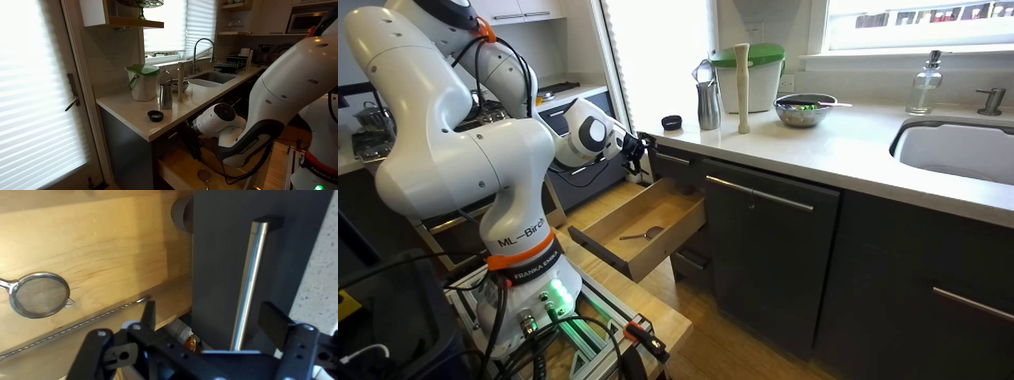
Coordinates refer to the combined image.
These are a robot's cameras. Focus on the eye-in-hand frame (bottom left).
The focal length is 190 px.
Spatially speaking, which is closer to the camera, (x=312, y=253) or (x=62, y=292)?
(x=312, y=253)

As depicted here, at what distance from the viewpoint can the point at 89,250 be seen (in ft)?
1.034

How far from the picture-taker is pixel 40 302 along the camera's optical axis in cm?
29.7

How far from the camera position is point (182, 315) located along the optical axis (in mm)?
399

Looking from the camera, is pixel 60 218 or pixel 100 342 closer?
pixel 100 342

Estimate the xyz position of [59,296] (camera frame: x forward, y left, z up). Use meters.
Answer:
(0.310, 0.178, -0.017)

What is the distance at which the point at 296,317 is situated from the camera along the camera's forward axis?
0.614 ft

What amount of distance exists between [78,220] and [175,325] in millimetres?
294

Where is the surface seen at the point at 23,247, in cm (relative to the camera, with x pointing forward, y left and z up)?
(25.9, 19.6, 5.2)

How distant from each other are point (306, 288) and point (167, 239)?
0.931ft

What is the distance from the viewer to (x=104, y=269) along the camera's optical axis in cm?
34.4

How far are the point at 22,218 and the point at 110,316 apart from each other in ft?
0.704

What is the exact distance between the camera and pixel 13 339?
11.66 inches

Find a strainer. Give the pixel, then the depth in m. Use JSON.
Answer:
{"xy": [41, 295], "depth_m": 0.293}

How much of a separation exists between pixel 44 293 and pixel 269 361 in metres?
0.315

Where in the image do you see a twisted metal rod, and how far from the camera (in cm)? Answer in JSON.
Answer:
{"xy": [79, 326], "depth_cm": 35.4}

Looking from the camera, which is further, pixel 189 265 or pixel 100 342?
pixel 189 265

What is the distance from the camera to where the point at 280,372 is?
7.2cm

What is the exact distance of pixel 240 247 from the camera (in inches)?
8.90
